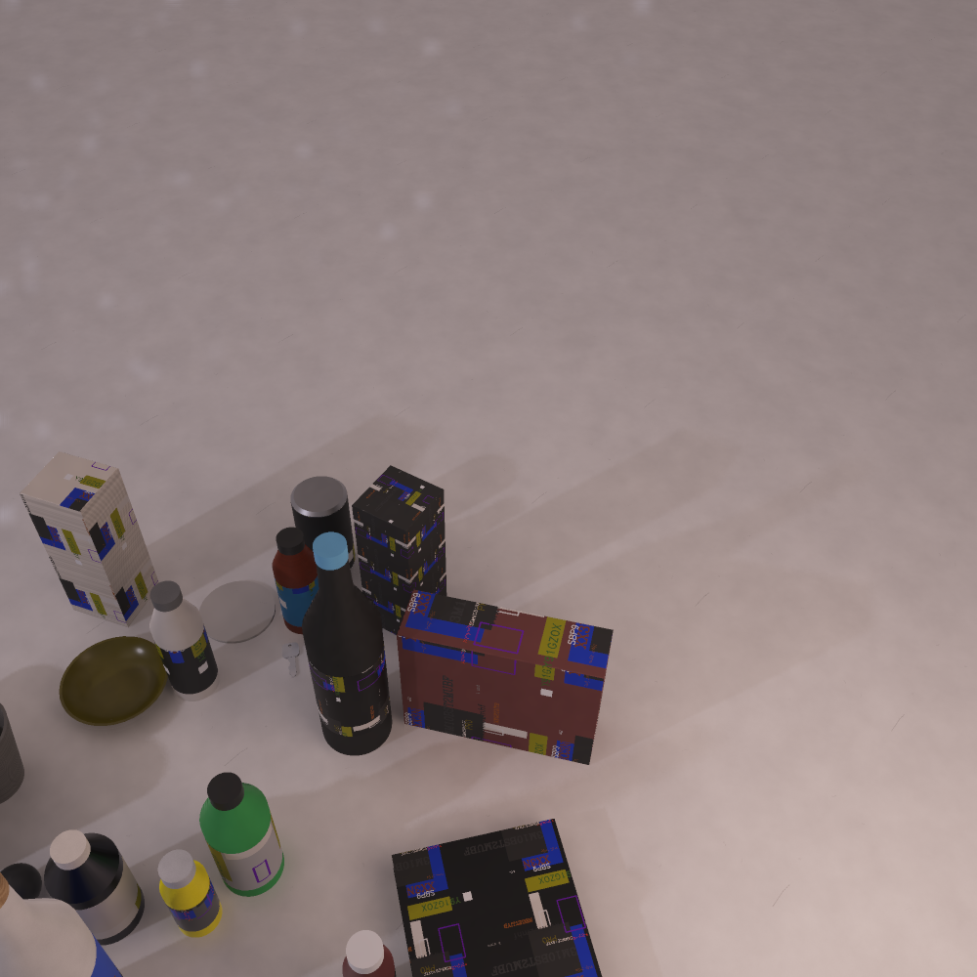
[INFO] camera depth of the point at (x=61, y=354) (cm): 154.3
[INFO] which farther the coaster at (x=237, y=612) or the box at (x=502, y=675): coaster
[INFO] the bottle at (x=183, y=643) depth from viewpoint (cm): 104.7
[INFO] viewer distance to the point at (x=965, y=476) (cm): 138.4
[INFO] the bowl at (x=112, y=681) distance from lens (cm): 113.4
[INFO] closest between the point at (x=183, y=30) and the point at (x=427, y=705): point at (x=427, y=705)
